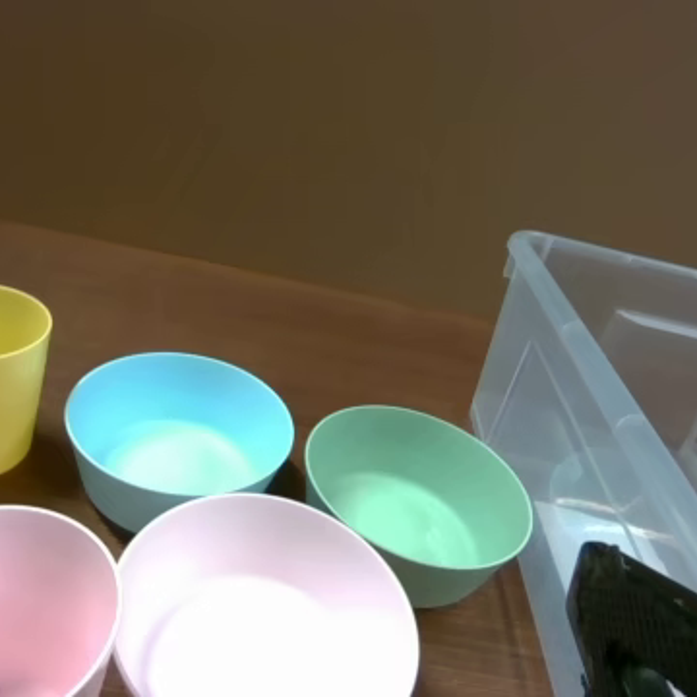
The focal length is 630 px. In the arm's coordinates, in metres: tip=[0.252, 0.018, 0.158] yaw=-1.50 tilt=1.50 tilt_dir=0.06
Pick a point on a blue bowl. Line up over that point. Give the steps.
Blue bowl: pixel (179, 424)
Going straight down, the gripper lands: below the picture
Gap right in the picture ≈ -0.026 m
Gap up in the picture ≈ 0.247 m
Picture right, in the arm's axes = (cos(yaw), sin(yaw)) = (cos(-1.50), sin(-1.50)) = (0.071, -0.997)
Picture up, in the arm's axes = (-sin(yaw), cos(yaw)) = (0.997, 0.071)
Move = gap right · picture right + gap up · picture up = -0.026 · (0.071, -0.997) + 0.247 · (0.997, 0.071) = (0.244, 0.043) m
New position = tip + move = (0.252, 0.018) + (0.244, 0.043) = (0.496, 0.061) m
Length of the move = √(0.244² + 0.043²) = 0.248 m
Lined up before the move (within 0.02 m)? 0.248 ≥ 0.02, so no
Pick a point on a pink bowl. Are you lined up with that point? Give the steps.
Pink bowl: pixel (268, 612)
Going straight down, the gripper lands: below the picture
Gap right in the picture ≈ 0.032 m
Gap up in the picture ≈ 0.119 m
Picture right, in the arm's axes = (cos(yaw), sin(yaw)) = (cos(-1.50), sin(-1.50)) = (0.071, -0.997)
Picture up, in the arm's axes = (-sin(yaw), cos(yaw)) = (0.997, 0.071)
Move = gap right · picture right + gap up · picture up = 0.032 · (0.071, -0.997) + 0.119 · (0.997, 0.071) = (0.121, -0.023) m
New position = tip + move = (0.252, 0.018) + (0.121, -0.023) = (0.373, -0.005) m
Length of the move = √(0.121² + (-0.023)²) = 0.123 m
Lined up (within 0.02 m)? 0.123 ≥ 0.02, so no
